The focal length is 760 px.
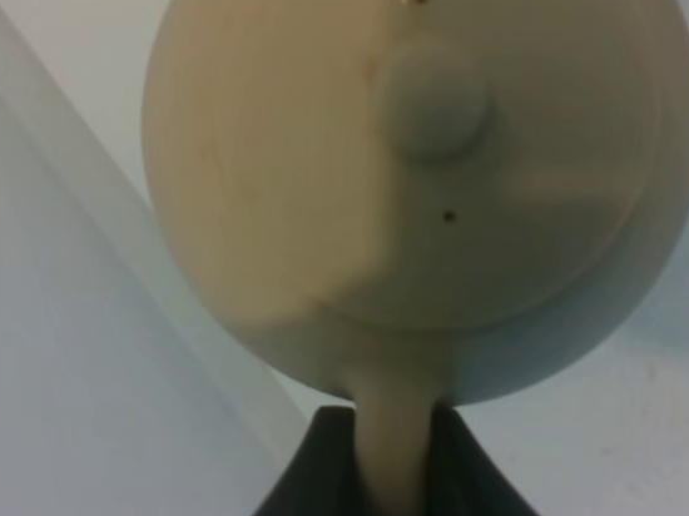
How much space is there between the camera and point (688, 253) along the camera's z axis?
0.661 ft

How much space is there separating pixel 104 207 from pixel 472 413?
0.20m

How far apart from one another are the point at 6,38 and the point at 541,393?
289mm

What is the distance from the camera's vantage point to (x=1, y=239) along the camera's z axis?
359 mm

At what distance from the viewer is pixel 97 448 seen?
376mm

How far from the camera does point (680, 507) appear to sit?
26.0 cm

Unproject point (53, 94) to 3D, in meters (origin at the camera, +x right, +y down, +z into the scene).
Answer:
(-0.138, -0.078, 0.365)

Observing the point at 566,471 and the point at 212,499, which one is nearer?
the point at 566,471

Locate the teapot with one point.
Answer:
(425, 173)

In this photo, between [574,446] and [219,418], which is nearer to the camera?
[574,446]

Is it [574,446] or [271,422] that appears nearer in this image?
[574,446]

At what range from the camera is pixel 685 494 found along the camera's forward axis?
0.26m

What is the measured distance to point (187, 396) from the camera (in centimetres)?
39.3

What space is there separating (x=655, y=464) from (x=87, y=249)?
0.27 metres

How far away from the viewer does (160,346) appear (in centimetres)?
38.7

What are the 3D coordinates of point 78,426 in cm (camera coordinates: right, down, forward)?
(-12.7, 8.1, 37.3)

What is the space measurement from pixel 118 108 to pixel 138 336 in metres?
0.11

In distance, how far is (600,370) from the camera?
0.25 metres
